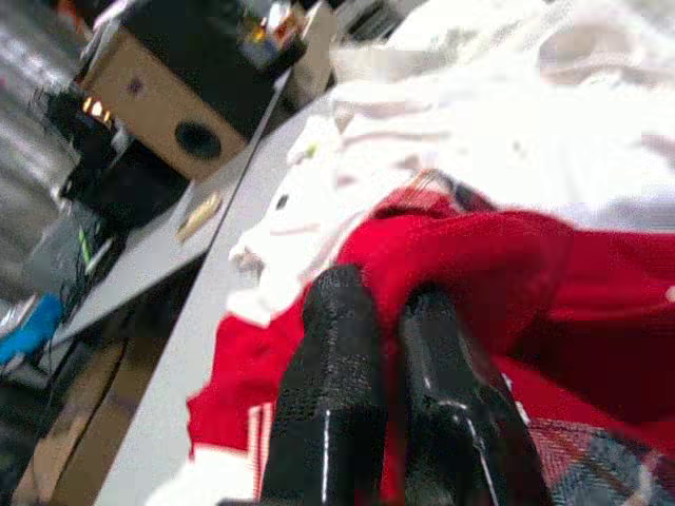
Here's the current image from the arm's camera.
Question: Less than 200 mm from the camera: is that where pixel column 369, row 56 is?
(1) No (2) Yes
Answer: 1

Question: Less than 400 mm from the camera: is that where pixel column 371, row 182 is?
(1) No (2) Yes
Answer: 2

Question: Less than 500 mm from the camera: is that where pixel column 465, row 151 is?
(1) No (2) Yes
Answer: 2

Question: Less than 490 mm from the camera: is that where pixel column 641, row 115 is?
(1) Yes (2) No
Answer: 1

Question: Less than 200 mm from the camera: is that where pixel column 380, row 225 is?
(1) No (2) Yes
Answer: 2

